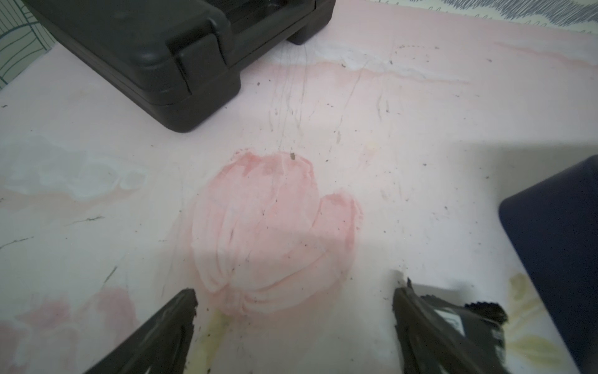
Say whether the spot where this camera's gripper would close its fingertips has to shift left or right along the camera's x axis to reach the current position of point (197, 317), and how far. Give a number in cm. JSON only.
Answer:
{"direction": "left", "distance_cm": 5.2}

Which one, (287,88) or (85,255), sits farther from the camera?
(287,88)

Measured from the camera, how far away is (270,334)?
111mm

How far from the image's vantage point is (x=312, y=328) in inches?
4.47

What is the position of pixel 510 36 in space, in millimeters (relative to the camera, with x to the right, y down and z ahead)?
(295, -187, 286)

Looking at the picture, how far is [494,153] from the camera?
18.1 centimetres

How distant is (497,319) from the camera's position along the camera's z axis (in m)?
0.106

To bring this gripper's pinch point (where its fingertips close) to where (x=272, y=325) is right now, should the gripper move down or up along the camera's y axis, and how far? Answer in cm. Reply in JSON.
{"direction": "down", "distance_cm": 2.2}

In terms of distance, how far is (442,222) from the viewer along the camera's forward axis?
0.484ft

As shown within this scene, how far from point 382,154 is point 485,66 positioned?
0.199m

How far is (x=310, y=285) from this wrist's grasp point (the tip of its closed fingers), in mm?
30

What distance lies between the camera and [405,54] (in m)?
0.247

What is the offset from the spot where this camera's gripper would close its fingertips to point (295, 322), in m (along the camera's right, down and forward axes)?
(0.000, 0.021, 0.019)

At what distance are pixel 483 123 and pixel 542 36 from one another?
23.6 cm

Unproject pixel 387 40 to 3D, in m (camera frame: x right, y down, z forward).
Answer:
(0.115, -0.165, 0.259)

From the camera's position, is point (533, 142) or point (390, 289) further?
point (533, 142)

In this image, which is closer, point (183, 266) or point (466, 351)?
point (466, 351)

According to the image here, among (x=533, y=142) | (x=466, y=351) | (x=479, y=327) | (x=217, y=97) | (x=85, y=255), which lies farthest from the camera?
(x=533, y=142)

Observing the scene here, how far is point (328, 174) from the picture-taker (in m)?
0.161

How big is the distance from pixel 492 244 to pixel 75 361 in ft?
0.810

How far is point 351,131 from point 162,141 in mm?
154

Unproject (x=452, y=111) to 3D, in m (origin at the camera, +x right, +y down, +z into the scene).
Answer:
(0.154, -0.064, 0.204)

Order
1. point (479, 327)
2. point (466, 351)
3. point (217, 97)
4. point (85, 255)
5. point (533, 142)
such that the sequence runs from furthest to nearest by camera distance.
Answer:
point (533, 142)
point (217, 97)
point (85, 255)
point (479, 327)
point (466, 351)

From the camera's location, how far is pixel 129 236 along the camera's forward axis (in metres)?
0.130

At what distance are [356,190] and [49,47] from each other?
0.318 metres

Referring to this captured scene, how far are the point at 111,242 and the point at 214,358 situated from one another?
0.089 meters

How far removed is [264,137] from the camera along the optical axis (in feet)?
0.568
